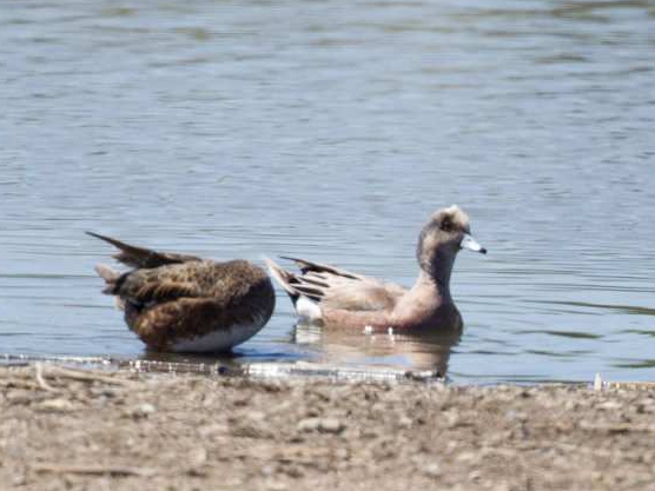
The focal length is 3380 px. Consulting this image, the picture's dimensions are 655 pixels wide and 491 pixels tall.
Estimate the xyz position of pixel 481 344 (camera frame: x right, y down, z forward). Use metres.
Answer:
(0.95, 0.61, 20.84)

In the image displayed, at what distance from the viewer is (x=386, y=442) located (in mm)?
13235

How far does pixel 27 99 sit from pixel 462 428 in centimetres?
2410

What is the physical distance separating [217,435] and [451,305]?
8.62 meters

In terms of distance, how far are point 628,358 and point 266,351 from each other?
2.29m

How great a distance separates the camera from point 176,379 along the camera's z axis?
1607cm

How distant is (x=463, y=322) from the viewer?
868 inches

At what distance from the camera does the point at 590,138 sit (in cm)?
3388

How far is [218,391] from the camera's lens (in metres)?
15.0

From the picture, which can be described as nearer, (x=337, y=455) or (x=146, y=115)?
(x=337, y=455)

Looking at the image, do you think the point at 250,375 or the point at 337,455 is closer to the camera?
the point at 337,455

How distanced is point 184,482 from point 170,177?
735 inches

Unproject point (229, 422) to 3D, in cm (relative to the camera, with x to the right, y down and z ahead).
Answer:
(-40, 71, 1364)

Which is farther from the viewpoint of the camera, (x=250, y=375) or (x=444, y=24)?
(x=444, y=24)

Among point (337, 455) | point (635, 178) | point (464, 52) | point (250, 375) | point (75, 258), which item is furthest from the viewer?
point (464, 52)

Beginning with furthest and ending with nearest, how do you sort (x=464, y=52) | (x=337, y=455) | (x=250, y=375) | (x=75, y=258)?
1. (x=464, y=52)
2. (x=75, y=258)
3. (x=250, y=375)
4. (x=337, y=455)

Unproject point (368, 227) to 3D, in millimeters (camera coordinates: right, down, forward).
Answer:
(328, -143, 27279)

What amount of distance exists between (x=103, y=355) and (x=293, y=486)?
7.77 metres

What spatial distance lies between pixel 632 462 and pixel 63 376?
3.19 m

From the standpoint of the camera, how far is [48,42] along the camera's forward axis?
45.0m

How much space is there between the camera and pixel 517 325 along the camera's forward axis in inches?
848

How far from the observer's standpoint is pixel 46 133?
34.1m

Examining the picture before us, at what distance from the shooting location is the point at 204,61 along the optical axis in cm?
4214
